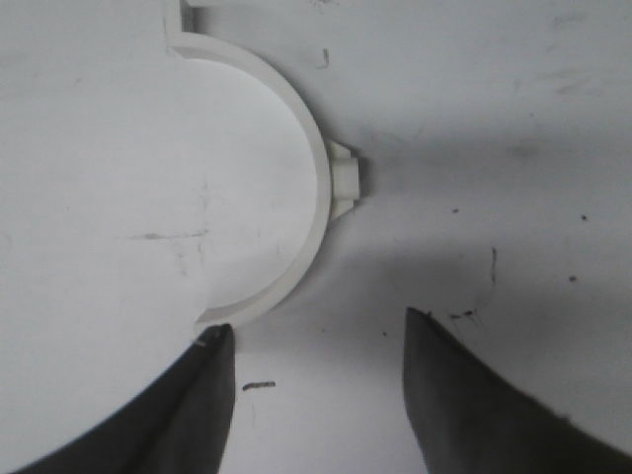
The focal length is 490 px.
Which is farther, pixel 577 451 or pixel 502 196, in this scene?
pixel 502 196

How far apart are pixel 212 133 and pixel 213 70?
28mm

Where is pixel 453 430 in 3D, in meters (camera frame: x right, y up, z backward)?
(0.024, -0.034, -0.083)

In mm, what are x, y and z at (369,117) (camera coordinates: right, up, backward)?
(25, 48, -217)

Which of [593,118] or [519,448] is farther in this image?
[593,118]

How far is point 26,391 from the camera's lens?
228 mm

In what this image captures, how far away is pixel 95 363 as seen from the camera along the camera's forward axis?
0.23 m

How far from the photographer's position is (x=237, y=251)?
0.729 ft

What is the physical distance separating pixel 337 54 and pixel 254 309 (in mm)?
118

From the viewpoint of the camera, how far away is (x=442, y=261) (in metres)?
0.22

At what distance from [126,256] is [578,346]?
21.1 cm

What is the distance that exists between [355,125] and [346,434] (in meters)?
0.14

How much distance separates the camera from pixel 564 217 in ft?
0.72

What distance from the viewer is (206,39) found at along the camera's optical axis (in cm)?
20.2

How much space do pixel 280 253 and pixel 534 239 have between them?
115mm

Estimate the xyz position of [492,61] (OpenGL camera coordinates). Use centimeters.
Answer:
(7.9, 7.2, -21.5)

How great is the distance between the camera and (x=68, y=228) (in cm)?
22.2

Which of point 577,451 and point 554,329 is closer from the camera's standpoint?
point 577,451

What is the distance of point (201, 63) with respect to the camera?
216 mm

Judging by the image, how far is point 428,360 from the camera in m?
0.10

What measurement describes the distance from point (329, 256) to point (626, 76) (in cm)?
15.3
